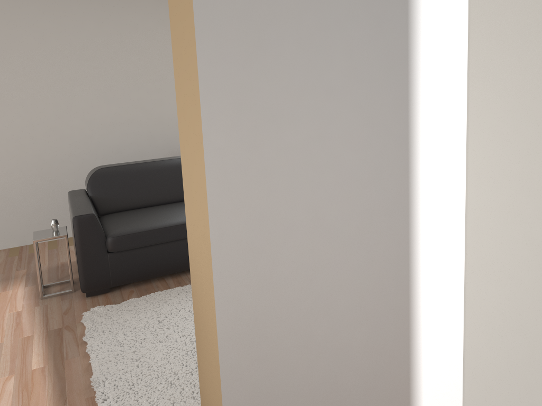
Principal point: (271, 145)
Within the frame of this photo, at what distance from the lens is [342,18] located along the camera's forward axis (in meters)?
1.36

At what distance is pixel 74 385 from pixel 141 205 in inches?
70.0

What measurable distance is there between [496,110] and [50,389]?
9.04 ft

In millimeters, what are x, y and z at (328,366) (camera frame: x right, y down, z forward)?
(185, 708, 1490)

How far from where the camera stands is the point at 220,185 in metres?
1.26

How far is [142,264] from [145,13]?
270 centimetres

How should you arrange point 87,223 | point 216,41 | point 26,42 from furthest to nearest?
1. point 26,42
2. point 87,223
3. point 216,41

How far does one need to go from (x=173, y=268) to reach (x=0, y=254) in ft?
6.52

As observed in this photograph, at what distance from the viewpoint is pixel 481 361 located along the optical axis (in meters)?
0.59

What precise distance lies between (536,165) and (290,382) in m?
1.20

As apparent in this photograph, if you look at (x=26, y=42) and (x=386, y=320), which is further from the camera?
(x=26, y=42)

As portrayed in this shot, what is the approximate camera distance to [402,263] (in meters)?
1.57

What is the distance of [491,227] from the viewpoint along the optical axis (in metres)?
0.55

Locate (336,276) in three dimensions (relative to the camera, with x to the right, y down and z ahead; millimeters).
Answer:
(205, 410, 1460)

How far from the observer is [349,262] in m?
1.48

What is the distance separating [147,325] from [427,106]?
235cm

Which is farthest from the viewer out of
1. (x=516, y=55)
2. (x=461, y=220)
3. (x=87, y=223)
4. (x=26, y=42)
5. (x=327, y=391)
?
(x=26, y=42)

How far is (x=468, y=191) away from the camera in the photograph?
1.89 feet

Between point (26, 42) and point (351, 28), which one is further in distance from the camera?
point (26, 42)

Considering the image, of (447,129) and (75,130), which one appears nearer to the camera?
(447,129)

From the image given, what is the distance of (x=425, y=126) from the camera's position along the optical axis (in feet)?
5.07

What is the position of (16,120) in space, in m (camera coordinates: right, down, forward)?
(-2.49, -0.25, 4.55)

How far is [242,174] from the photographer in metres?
1.28
